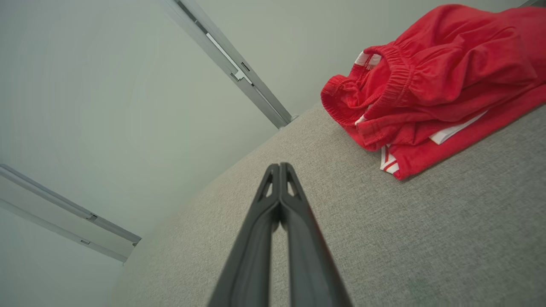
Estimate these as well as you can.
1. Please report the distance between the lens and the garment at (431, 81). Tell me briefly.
Approximately 162 millimetres.
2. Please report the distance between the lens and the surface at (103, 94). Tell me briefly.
Approximately 653 millimetres.
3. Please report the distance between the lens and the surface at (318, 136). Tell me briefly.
Approximately 333 millimetres.
